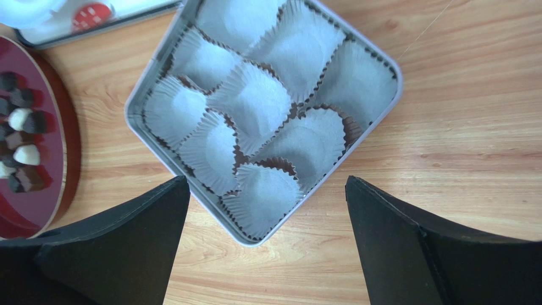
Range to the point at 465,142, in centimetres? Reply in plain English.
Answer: Along the camera's viewing axis, the point at 465,142 is 21.3 cm out.
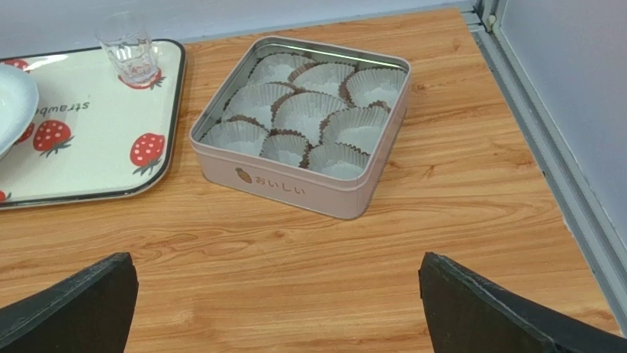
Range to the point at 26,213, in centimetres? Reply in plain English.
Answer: Along the camera's viewing axis, the point at 26,213 is 50.4 cm out.
